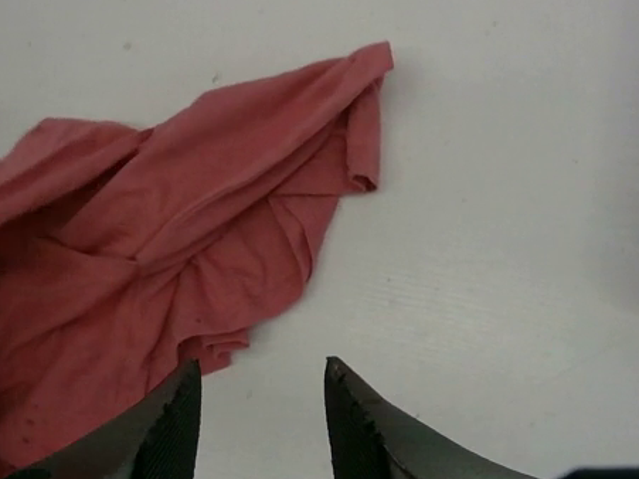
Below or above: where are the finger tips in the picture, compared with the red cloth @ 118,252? Below.
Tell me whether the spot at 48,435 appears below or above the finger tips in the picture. Below.
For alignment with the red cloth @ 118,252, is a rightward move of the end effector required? No.
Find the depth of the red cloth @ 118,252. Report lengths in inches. About 16.6 inches.
